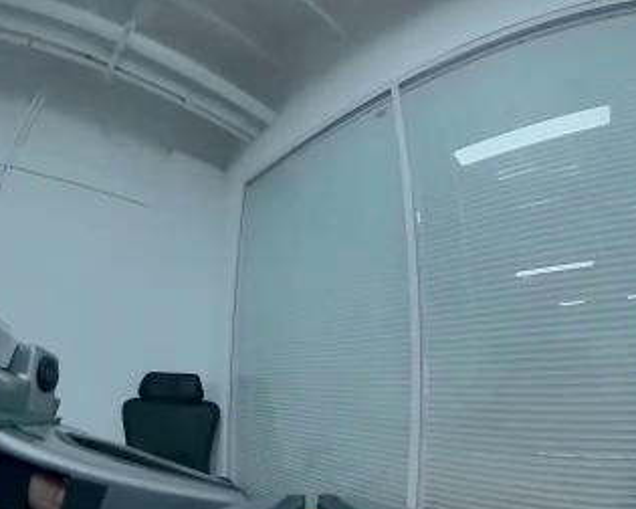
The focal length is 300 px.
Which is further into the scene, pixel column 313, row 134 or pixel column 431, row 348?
pixel column 313, row 134
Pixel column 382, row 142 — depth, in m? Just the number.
1.34
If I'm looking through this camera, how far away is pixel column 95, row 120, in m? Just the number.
1.71
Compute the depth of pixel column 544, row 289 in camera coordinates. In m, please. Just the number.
0.72
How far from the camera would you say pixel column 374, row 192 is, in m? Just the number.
1.27
